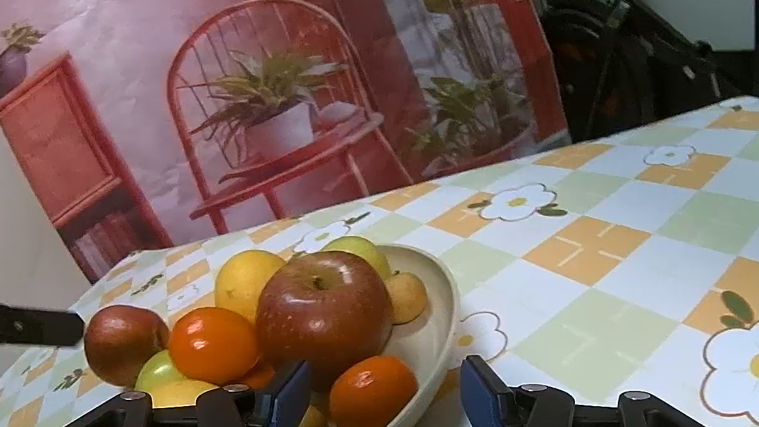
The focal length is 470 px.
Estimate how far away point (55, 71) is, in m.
0.711
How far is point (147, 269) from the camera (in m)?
0.584
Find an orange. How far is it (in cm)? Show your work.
Position in the image: (373, 395)
Edge pixels: (347, 371), (395, 419)
Apparent size = sqrt((395 - 347)^2 + (419 - 371)^2) = 68 px
Physical size ≈ 2.6 cm
Depth = focal length * physical size / apparent size = 470 * 2.6 / 68 = 18.0 cm
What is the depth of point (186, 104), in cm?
84.6
